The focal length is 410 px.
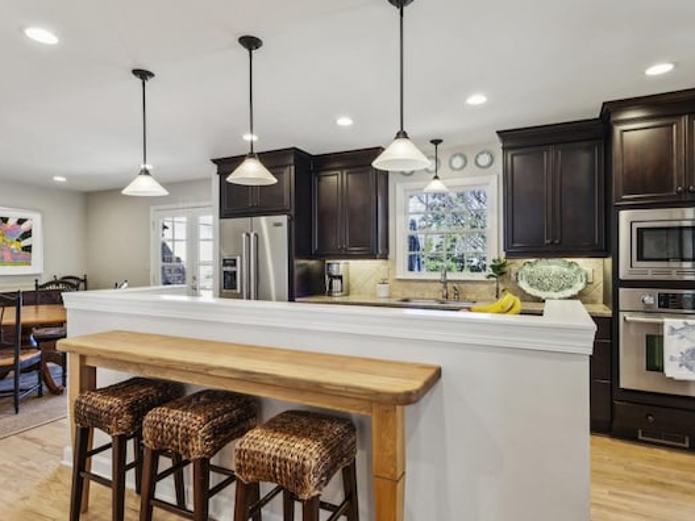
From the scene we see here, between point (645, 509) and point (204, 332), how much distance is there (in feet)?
8.42

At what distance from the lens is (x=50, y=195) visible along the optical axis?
6.63 metres

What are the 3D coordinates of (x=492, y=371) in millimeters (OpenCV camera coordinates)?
(544, 414, 1527)

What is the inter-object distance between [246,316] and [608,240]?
9.70 ft

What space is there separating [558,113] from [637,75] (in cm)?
70

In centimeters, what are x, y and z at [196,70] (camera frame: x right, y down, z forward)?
(-91, -116, 252)

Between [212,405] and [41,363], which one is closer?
[212,405]

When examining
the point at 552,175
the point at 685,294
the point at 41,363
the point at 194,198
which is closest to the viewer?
the point at 685,294

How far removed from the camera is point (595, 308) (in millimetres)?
3334

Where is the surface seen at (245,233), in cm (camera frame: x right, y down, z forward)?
(-111, -30, 456)

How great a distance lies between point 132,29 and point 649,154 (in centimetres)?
340

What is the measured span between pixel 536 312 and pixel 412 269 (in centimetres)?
153

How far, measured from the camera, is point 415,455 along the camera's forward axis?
1669 millimetres

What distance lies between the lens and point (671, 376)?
9.14ft

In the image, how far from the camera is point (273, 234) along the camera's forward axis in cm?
442

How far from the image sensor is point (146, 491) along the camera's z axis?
1.83 metres

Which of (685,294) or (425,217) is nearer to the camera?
(685,294)

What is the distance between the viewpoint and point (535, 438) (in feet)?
4.83

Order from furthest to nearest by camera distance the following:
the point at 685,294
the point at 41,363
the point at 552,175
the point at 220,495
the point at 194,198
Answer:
the point at 194,198
the point at 41,363
the point at 552,175
the point at 685,294
the point at 220,495

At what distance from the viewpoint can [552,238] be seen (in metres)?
3.52

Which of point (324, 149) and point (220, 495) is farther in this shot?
point (324, 149)

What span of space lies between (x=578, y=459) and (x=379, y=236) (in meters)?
3.15

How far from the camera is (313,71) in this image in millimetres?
2524
